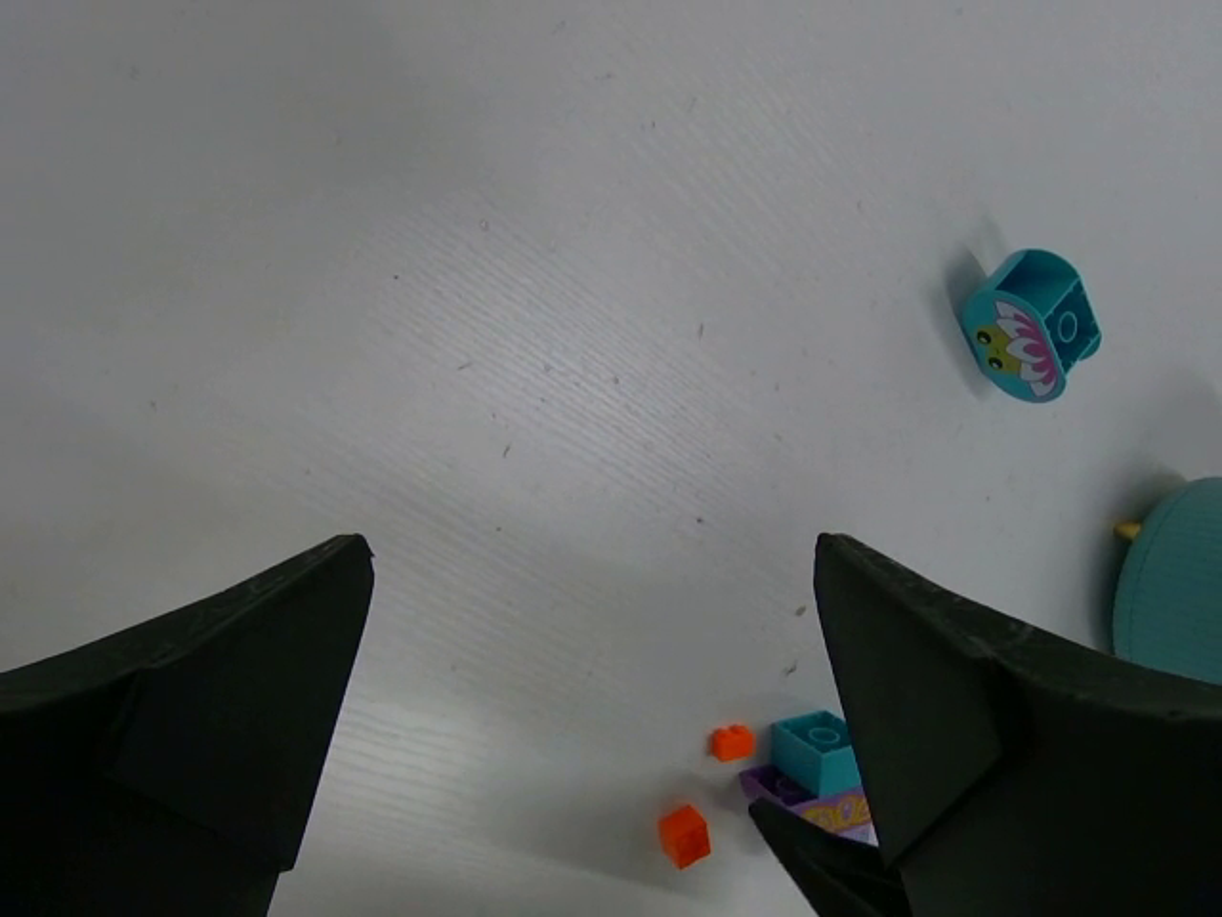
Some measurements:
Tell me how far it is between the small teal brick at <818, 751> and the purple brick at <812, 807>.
22 millimeters
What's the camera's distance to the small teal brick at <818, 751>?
303 millimeters
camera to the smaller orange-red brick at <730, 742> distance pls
309 millimeters
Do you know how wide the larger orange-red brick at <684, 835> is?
20 millimeters
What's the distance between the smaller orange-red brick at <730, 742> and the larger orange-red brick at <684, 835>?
41 millimeters
